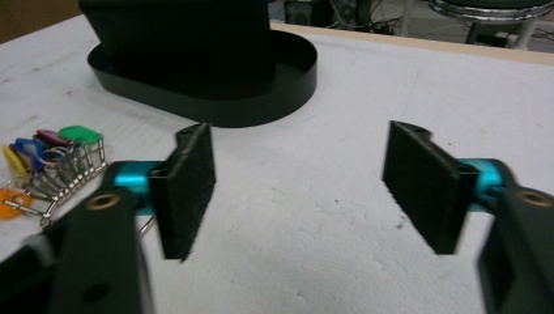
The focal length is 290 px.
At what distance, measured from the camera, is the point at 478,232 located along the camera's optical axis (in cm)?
16.6

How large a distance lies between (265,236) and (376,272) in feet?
0.22

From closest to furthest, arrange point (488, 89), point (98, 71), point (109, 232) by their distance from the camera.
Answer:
point (109, 232), point (488, 89), point (98, 71)

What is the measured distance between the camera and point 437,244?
0.258 feet

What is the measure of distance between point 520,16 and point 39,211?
3.459ft

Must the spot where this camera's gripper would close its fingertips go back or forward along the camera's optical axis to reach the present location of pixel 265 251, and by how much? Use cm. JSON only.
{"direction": "forward", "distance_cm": 5.7}

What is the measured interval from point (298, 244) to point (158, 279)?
0.08 m

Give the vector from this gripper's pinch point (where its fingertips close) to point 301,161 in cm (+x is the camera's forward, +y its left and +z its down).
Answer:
(10.9, -1.0, -0.3)

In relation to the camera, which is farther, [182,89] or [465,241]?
[182,89]

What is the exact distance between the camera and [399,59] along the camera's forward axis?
32.5 centimetres

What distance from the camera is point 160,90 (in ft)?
0.88

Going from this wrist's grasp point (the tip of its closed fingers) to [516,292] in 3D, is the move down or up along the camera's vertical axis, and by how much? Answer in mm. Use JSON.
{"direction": "down", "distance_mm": 19}

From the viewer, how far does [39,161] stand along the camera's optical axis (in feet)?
0.75

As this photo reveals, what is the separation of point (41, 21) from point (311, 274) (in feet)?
6.57

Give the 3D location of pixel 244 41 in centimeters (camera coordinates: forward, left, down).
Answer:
(28.7, 3.2, -11.7)

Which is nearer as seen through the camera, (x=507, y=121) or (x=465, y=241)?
(x=465, y=241)

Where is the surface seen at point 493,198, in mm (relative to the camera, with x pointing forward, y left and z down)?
(73, -56, 11)

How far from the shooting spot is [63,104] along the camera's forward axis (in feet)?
1.07

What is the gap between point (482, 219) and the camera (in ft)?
0.56

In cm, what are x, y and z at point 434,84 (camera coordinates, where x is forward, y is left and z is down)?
(28.2, -15.7, -7.2)

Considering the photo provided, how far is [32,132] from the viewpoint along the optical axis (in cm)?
28.8

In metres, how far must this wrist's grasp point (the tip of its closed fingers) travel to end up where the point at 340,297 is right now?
0.08

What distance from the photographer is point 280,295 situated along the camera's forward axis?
0.15 m

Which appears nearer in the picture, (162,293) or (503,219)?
(503,219)

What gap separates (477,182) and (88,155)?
10.69 inches

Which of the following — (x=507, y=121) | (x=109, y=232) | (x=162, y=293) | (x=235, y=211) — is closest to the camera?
(x=109, y=232)

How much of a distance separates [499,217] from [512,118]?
229mm
